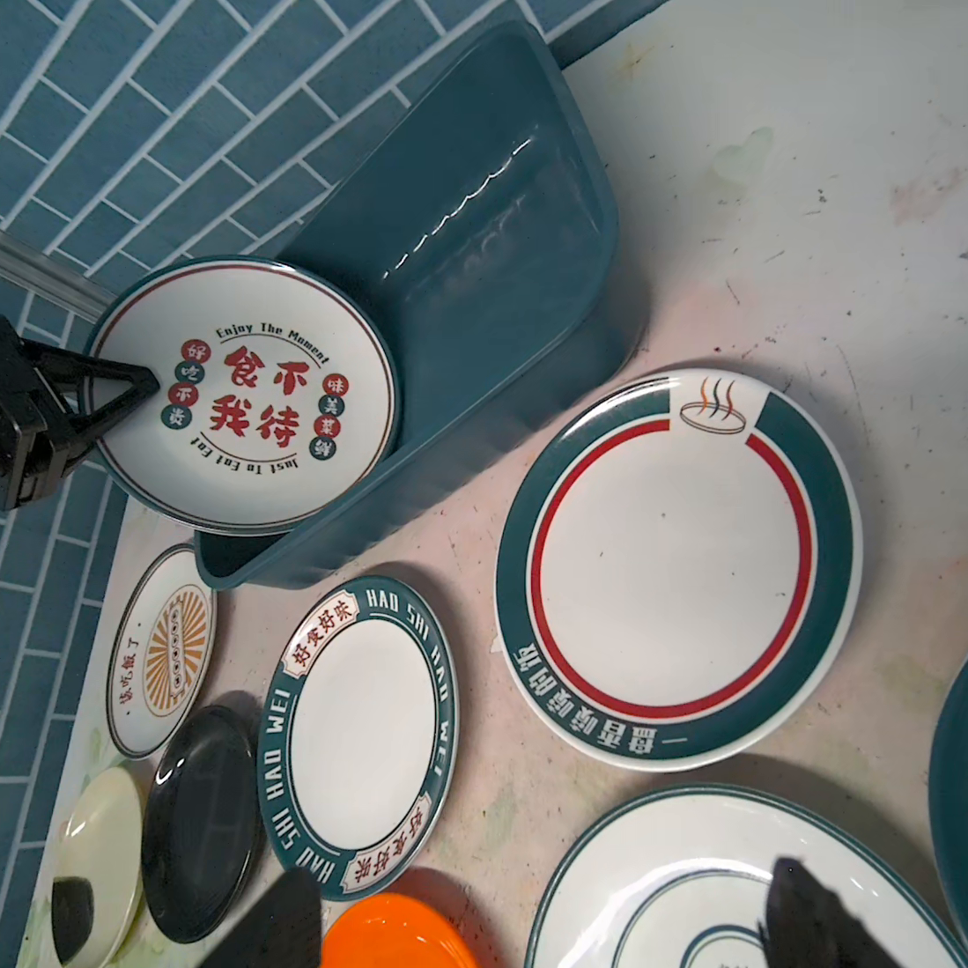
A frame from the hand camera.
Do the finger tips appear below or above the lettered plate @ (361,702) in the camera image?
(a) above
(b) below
(b) below

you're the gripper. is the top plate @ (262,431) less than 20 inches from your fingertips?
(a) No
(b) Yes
(b) Yes

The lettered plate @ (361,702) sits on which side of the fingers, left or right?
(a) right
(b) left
(b) left

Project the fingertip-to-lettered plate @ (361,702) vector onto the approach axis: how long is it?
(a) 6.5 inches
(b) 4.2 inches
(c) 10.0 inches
(c) 10.0 inches

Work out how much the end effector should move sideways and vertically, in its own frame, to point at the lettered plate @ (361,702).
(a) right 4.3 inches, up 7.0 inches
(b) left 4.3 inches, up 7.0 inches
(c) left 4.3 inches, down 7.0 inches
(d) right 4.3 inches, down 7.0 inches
(c) left 4.3 inches, down 7.0 inches

